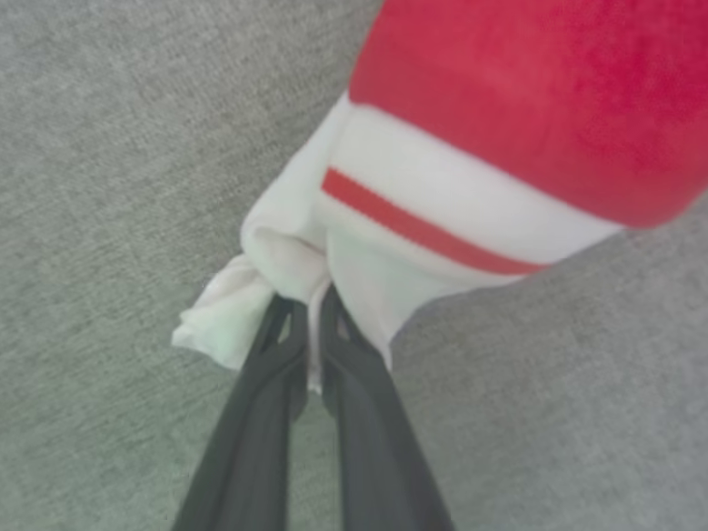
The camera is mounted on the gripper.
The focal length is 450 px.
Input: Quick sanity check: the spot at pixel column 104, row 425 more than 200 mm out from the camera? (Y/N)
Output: N
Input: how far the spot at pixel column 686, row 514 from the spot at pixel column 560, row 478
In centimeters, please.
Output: 3.7 cm
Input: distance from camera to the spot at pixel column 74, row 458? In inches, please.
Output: 4.1 in
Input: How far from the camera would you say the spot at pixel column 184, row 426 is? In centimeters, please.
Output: 10.3 cm
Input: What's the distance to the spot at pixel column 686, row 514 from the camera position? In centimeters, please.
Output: 11.5 cm
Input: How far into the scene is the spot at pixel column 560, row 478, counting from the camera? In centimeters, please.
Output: 11.2 cm
